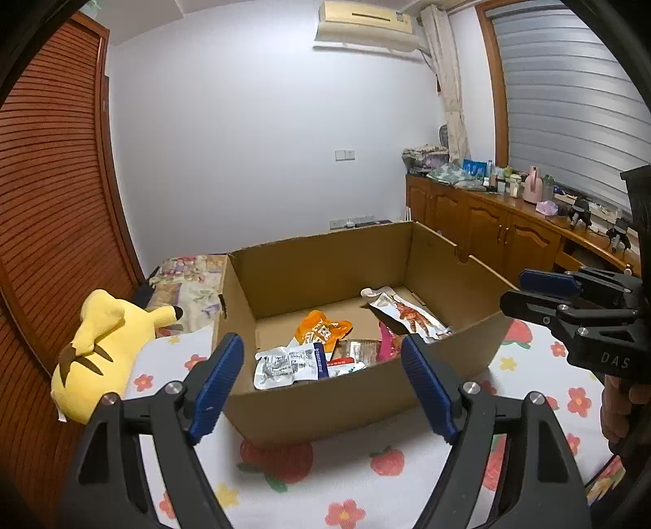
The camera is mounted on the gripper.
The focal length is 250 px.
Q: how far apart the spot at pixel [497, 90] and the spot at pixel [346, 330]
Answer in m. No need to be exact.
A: 2.0 m
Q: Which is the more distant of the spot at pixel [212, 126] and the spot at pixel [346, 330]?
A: the spot at pixel [212, 126]
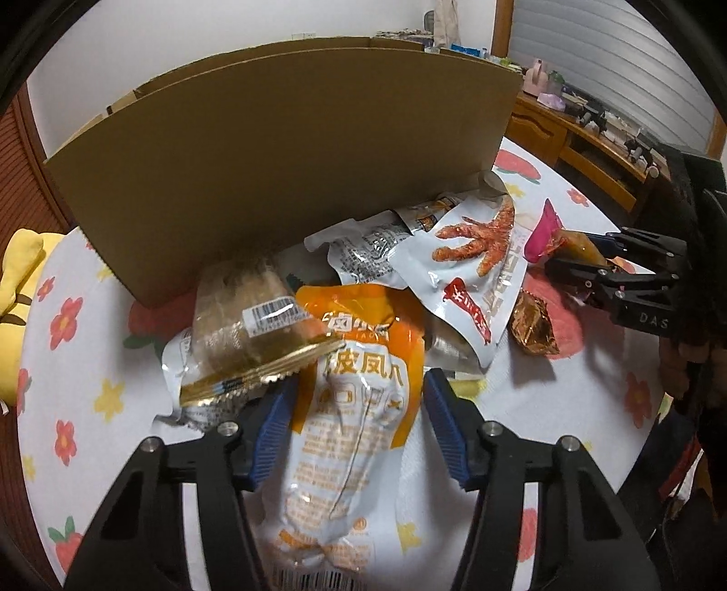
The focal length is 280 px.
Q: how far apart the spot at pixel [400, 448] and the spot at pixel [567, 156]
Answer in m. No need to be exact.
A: 1.3 m
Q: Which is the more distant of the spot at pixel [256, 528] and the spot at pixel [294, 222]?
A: the spot at pixel [294, 222]
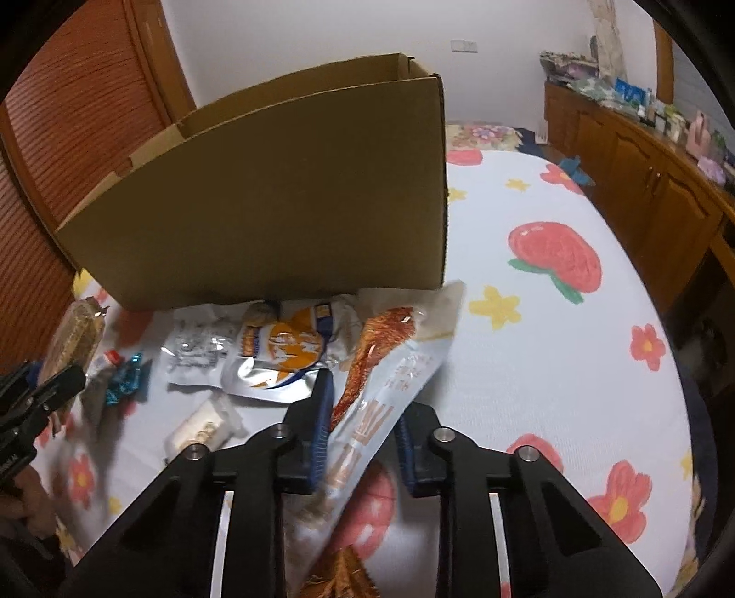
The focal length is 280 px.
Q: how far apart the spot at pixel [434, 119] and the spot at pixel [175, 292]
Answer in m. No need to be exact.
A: 0.2 m
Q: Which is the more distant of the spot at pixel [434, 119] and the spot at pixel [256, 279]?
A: the spot at pixel [256, 279]
